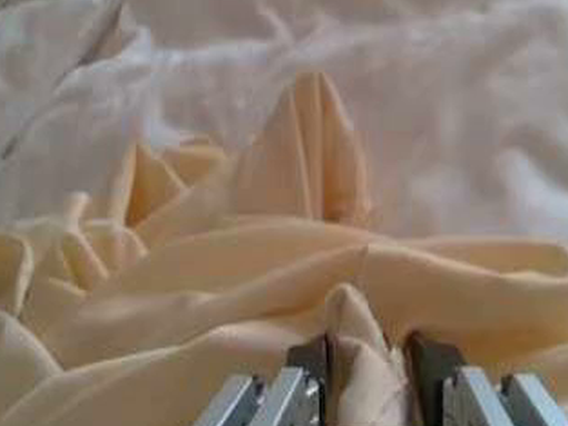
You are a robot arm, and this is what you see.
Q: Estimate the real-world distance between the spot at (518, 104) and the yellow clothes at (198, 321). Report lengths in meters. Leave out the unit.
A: 0.213
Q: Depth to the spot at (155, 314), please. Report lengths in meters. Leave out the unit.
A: 0.281
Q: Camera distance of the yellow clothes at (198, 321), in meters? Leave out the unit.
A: 0.269
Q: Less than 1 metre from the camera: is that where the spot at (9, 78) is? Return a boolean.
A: True
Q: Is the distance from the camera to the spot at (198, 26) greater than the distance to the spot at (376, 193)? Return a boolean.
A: True
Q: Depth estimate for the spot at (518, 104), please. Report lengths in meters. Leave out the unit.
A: 0.346
